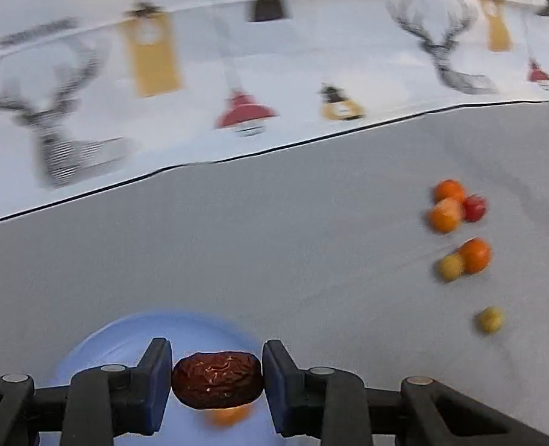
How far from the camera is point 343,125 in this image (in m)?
0.586

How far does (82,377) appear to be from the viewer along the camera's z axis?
0.092 m

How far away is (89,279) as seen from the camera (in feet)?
1.345

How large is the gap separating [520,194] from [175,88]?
47.3 centimetres

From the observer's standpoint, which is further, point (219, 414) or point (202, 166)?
point (202, 166)

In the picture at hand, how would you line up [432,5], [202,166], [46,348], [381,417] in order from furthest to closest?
[432,5] > [202,166] > [46,348] > [381,417]

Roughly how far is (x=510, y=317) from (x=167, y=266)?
0.354 meters

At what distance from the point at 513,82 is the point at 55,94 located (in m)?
0.749

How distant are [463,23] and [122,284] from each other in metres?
0.677

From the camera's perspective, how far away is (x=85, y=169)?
19.71 inches

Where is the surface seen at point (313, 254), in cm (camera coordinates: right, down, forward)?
(3.9, 3.1, 44.9)

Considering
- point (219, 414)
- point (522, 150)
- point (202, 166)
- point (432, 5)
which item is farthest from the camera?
point (432, 5)

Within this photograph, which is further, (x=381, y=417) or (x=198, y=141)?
(x=198, y=141)

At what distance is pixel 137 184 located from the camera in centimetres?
49.5

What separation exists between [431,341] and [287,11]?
0.457 meters

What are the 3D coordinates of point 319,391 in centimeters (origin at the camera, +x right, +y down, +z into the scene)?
(1.2, 4.1, 10.4)

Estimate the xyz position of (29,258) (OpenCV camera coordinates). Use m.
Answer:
(-0.256, 0.036, 0.418)

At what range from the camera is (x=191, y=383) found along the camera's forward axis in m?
0.132

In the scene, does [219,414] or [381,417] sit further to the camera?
[219,414]

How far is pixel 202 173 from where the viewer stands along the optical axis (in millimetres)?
514

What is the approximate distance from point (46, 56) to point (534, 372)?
0.657 m

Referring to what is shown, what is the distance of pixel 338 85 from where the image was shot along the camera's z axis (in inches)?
24.50

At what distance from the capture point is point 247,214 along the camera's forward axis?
477 millimetres
